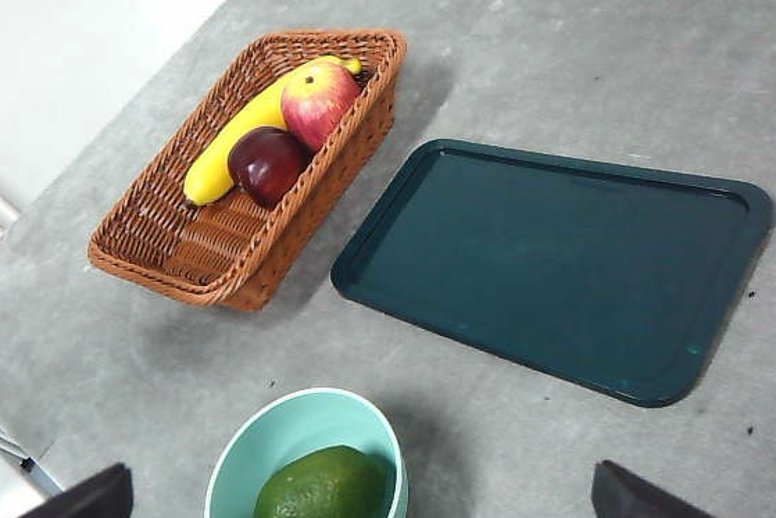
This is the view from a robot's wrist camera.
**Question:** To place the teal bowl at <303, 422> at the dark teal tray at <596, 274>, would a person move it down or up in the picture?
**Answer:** up

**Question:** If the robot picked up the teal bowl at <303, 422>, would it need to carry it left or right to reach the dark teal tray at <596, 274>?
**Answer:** right

